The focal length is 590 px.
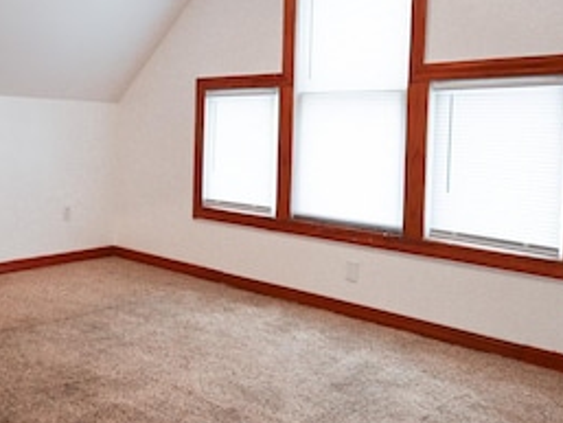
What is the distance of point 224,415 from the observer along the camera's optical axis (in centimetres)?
229

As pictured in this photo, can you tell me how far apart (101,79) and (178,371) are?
256 cm

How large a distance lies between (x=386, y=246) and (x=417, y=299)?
31 centimetres

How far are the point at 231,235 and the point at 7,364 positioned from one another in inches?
73.6

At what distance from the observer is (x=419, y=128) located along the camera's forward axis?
327 cm

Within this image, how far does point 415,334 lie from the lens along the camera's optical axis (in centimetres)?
340

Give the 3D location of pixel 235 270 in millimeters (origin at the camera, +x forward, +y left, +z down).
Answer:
(4083, 346, 389)

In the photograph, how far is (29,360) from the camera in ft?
8.46

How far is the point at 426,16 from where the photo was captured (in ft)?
10.4

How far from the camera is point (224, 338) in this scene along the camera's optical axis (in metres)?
3.10

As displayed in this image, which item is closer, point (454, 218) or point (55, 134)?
point (454, 218)

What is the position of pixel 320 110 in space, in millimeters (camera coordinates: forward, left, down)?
(3680, -213, -633)

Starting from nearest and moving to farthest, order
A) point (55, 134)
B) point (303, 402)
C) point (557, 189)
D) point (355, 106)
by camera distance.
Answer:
1. point (303, 402)
2. point (557, 189)
3. point (355, 106)
4. point (55, 134)

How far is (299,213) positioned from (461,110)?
1.15m

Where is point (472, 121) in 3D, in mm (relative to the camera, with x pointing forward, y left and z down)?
(3170, -922, -471)

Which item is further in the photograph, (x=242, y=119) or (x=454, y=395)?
(x=242, y=119)

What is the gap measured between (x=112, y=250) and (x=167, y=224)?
2.20ft

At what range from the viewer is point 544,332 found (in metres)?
3.06

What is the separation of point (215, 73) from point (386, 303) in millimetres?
1870

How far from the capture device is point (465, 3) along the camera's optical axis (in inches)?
121

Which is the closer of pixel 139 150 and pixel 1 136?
pixel 1 136

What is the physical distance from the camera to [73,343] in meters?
2.84

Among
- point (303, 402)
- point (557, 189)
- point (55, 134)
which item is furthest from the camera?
point (55, 134)
